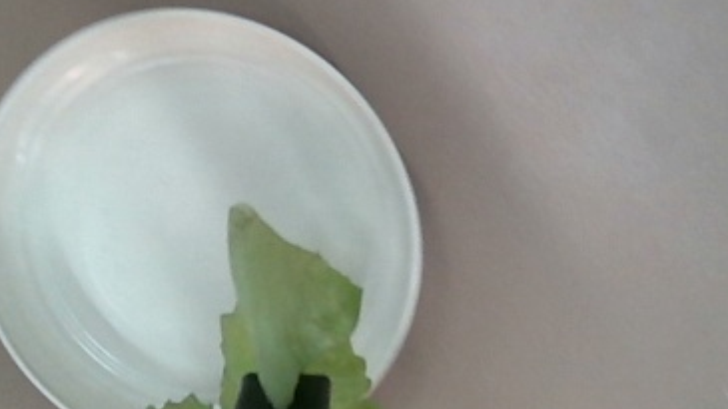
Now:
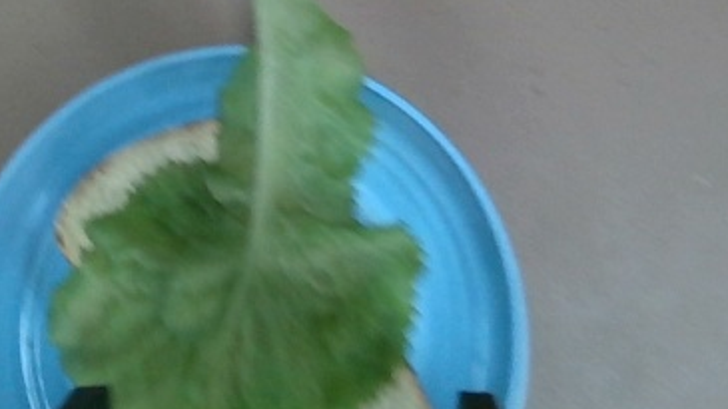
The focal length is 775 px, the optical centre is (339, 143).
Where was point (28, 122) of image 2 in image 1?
out of view
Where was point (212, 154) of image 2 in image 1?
out of view
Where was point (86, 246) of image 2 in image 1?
out of view
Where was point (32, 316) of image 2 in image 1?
out of view
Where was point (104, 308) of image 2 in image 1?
out of view
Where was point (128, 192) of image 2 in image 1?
out of view
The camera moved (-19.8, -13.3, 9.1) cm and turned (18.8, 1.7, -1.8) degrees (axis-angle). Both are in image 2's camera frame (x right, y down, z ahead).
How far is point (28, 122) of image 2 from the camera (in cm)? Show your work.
Same point in image 1: out of view, so can't triangulate
Estimated depth ≈ 30.2 cm
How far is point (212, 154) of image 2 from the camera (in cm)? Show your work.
Same point in image 1: out of view, so can't triangulate
Estimated depth ≈ 26.9 cm
